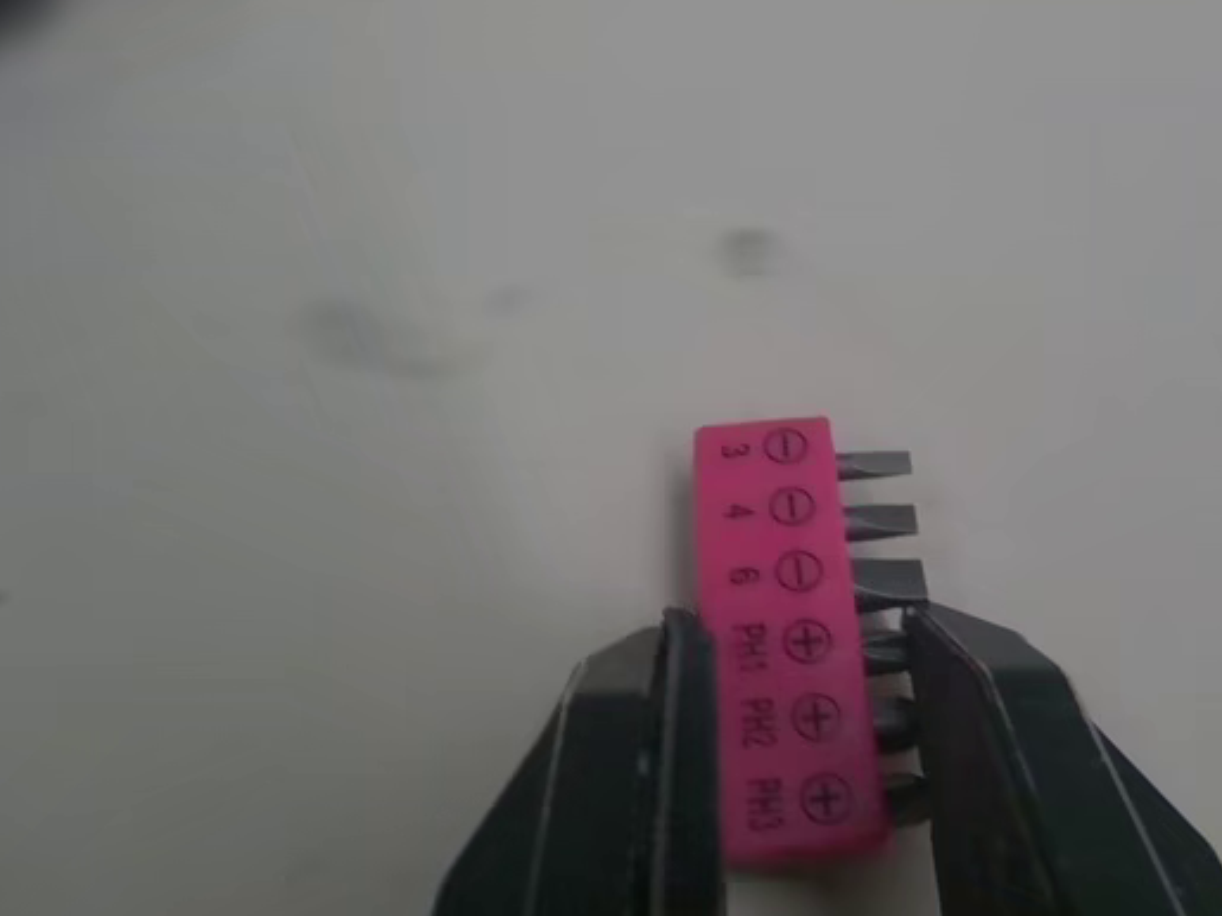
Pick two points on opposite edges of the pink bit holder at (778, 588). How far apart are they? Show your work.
Real span: about 4.8 cm
Edge pixels: (761, 420), (808, 861)
Span in pixels = sqrt((808 - 761)^2 + (861 - 420)^2) = 443 px
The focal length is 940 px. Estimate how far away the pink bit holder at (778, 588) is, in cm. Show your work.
Depth = focal length * real span / span in pixels = 940 * 4.8 / 443 = 10.2 cm
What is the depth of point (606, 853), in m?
0.061
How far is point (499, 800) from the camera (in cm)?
6.5
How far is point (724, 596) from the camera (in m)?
0.099
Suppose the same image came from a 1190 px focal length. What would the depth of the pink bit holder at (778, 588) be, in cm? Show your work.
Depth = focal length * real span / span in pixels = 1190 * 4.8 / 443 = 12.9 cm
